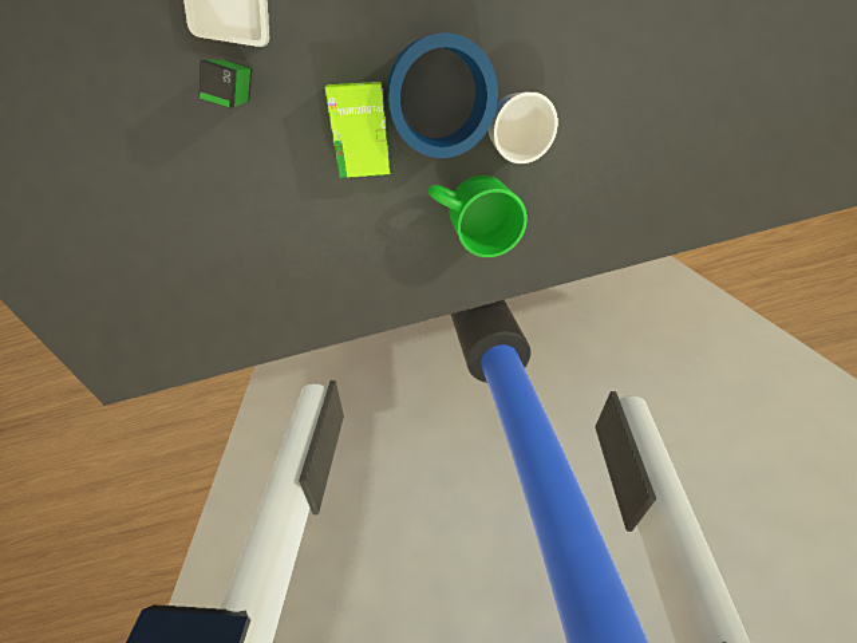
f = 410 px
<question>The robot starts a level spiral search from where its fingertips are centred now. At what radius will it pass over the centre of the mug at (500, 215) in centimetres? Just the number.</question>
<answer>11.3</answer>
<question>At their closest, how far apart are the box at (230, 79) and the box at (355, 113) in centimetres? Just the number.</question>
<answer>6.5</answer>
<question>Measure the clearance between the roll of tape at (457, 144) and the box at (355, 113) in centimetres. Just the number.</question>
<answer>0.5</answer>
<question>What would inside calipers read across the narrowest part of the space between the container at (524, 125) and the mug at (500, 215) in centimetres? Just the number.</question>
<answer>2.4</answer>
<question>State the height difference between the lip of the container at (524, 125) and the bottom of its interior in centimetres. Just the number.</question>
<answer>3.5</answer>
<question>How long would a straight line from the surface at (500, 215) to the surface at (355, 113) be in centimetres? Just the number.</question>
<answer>18.8</answer>
